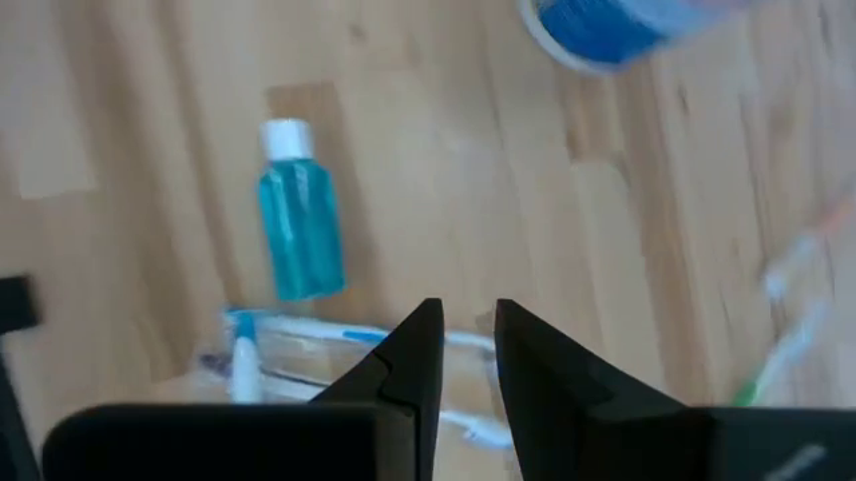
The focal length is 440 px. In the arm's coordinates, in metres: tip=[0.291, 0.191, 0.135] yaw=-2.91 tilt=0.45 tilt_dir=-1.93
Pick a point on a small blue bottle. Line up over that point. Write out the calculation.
Small blue bottle: at (296, 185)
Where the gripper would land: (381, 276)
Error right in the image ≈ -0.046 m
Error up in the image ≈ 0.048 m
Image right, in the arm's axes = (cos(yaw), sin(yaw)) = (cos(-2.91), sin(-2.91)) = (-0.973, -0.230)
Image up, in the arm's axes = (-sin(yaw), cos(yaw)) = (0.230, -0.973)
Move = error right × image right + error up × image up = -0.046 × (-0.973, -0.230) + 0.048 × (0.230, -0.973) = (0.056, -0.036) m
Goal = tip + move = (0.291, 0.191) + (0.056, -0.036) = (0.347, 0.155) m
Distance to move = √(0.056² + (-0.036)²) = 0.067 m
Lined up before moving (within 0.02 m)? 0.067 ≥ 0.02, so no
